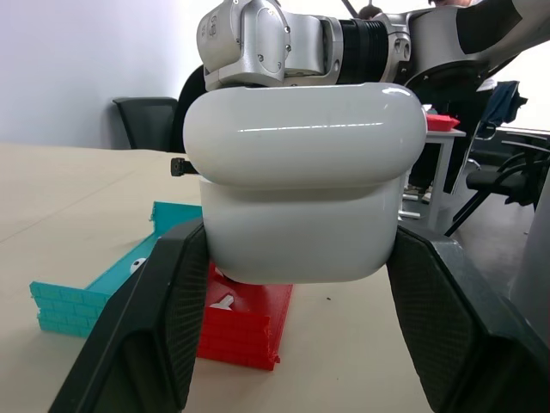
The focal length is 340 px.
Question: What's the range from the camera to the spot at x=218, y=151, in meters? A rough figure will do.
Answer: 0.07m

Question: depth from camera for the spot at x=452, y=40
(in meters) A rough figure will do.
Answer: 0.24m

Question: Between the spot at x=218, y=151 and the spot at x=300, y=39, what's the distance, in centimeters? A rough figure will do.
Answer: 20cm

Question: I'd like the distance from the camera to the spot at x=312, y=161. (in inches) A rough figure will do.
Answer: 3in

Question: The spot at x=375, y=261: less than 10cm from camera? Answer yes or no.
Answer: Yes

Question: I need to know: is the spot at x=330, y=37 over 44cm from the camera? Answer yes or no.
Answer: No

